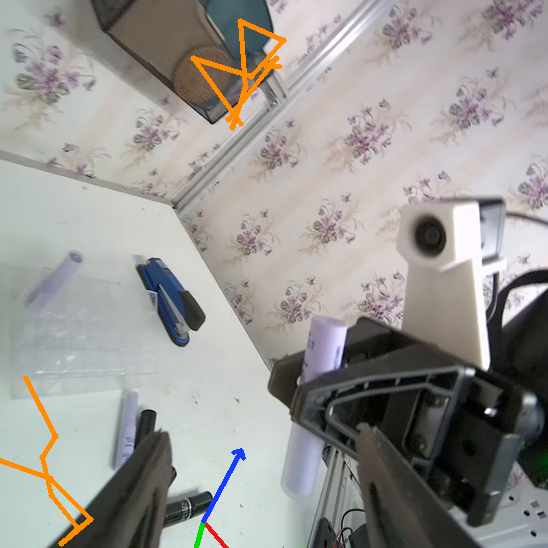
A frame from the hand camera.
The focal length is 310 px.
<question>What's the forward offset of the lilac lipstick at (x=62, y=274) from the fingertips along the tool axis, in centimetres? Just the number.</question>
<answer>21.2</answer>
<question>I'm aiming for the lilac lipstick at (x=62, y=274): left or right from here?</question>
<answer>left</answer>
